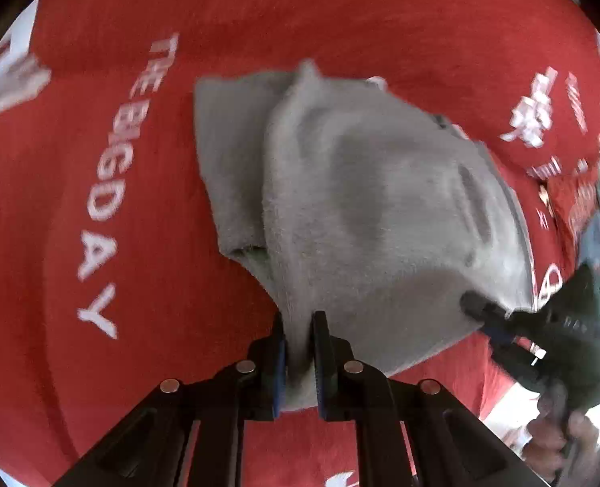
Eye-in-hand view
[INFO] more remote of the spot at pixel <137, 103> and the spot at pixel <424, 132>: spot at pixel <424, 132>
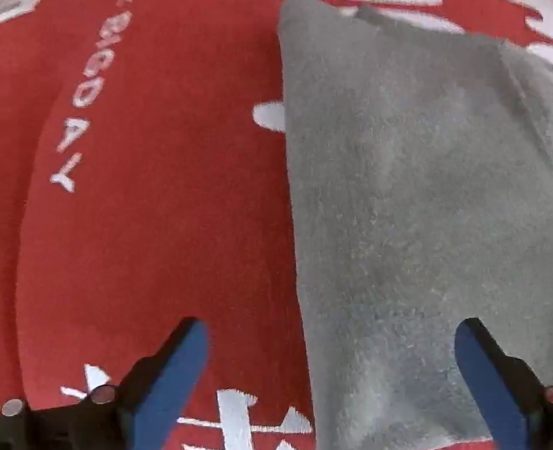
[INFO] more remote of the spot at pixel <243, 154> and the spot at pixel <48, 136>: spot at pixel <48, 136>
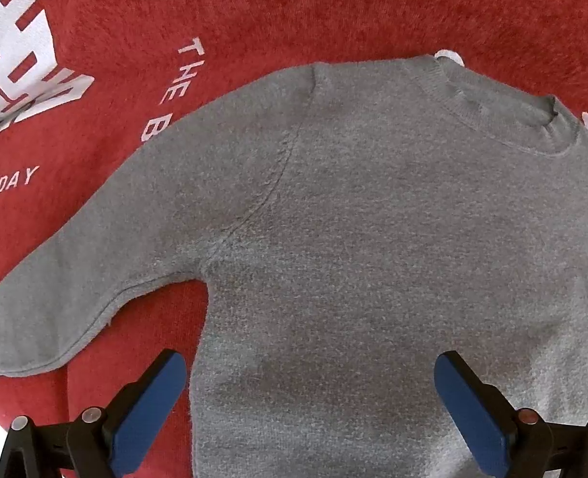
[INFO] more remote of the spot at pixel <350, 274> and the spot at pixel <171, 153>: spot at pixel <171, 153>
